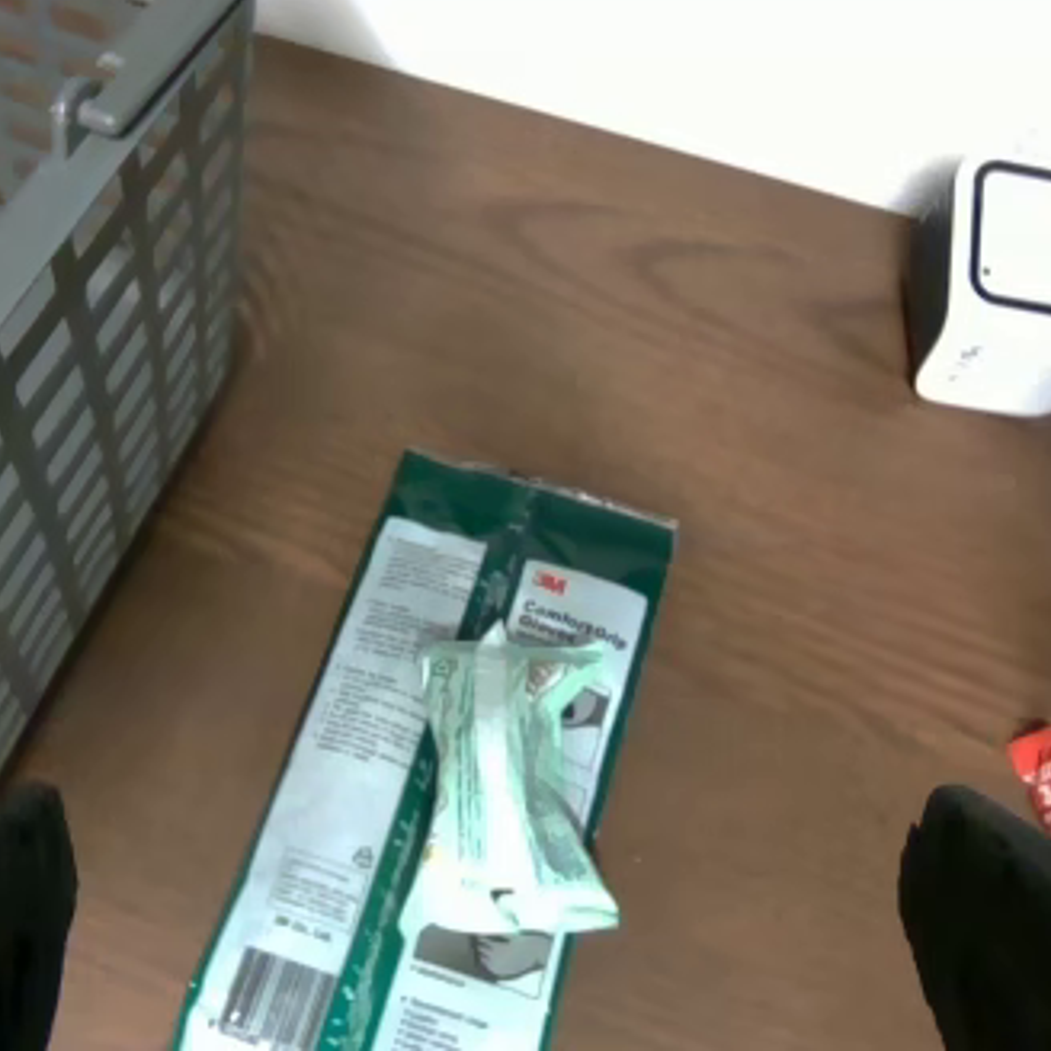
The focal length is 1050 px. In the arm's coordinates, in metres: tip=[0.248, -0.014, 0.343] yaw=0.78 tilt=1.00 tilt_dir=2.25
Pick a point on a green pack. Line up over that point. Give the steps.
Green pack: at (498, 549)
Spot straight below the gripper: (335, 1033)
Error right in the image ~ 0.062 m
Error up in the image ~ 0.206 m
Image right, in the arm's axes = (cos(yaw), sin(yaw)) = (cos(0.78), sin(0.78)) = (0.711, 0.703)
Image up, in the arm's axes = (-sin(yaw), cos(yaw)) = (-0.703, 0.711)
Move = error right * image right + error up * image up = 0.062 * (0.711, 0.703) + 0.206 * (-0.703, 0.711) = (-0.101, 0.190) m
New position = tip + move = (0.248, -0.014) + (-0.101, 0.190) = (0.147, 0.176) m
Distance to move = sqrt((-0.101)**2 + 0.190**2) = 0.215 m
Lined up already (within 0.02 m)? 0.215 >= 0.02, so no
